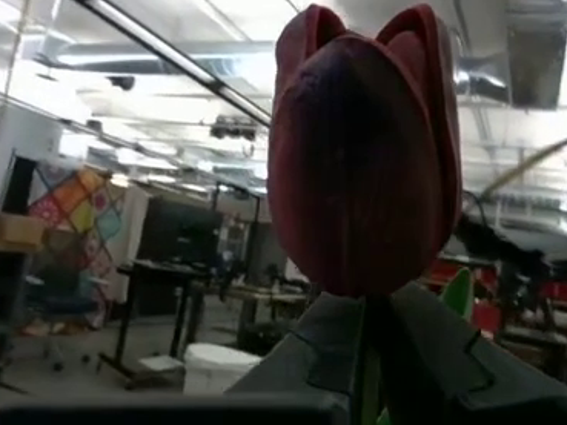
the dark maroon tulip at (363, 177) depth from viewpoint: 0.07 m.
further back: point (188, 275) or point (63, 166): Point (63, 166).
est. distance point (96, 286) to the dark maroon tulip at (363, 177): 5.18 m.
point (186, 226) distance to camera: 4.27 m.
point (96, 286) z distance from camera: 4.89 m.
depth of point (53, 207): 5.07 m.
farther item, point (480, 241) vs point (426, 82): Point (480, 241).
